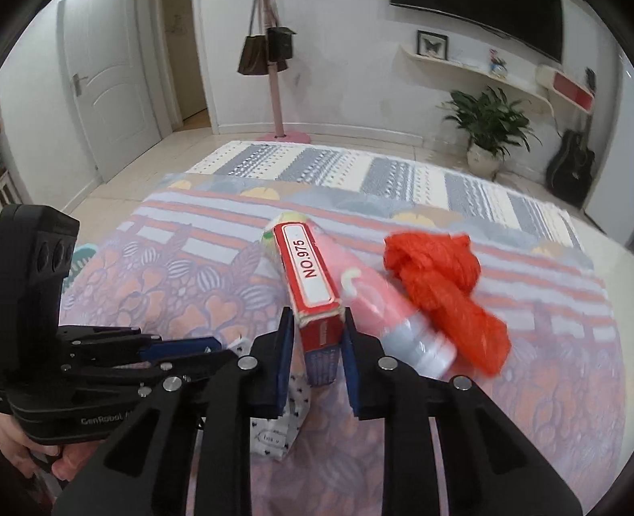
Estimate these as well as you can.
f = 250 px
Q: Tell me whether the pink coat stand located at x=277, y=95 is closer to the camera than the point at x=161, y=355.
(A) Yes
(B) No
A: B
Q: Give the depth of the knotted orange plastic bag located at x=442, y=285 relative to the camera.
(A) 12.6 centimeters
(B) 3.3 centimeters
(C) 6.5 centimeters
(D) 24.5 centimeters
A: A
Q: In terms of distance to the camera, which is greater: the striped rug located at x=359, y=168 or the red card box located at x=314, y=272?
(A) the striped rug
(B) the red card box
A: A
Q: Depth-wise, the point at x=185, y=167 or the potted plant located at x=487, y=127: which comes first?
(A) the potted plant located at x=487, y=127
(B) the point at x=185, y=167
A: A
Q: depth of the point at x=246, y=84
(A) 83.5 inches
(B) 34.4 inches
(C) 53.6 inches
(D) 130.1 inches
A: C
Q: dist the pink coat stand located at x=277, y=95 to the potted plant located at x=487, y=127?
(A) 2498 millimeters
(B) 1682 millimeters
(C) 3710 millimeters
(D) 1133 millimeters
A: D
